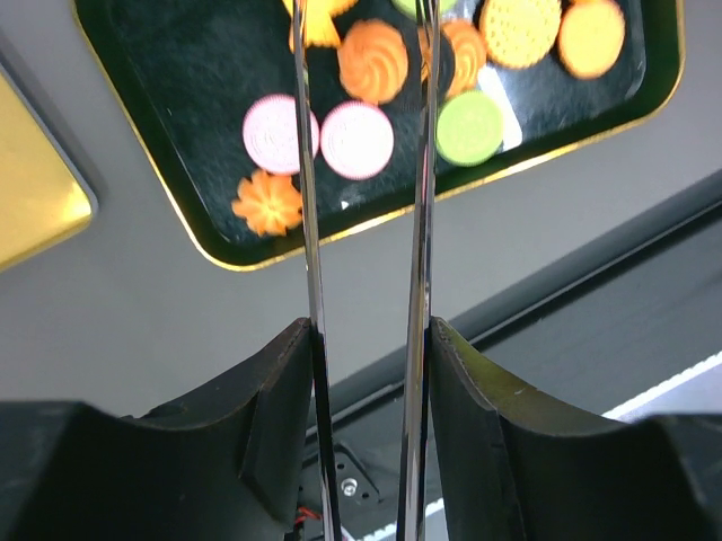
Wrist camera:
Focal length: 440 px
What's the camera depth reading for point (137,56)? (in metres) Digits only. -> 0.245
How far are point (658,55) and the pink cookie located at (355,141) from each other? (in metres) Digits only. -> 0.195
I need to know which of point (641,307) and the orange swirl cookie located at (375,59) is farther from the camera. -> point (641,307)
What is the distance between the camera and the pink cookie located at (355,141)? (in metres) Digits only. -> 0.267
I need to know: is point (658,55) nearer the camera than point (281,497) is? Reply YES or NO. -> NO
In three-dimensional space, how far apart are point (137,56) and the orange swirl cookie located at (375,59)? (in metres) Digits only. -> 0.134
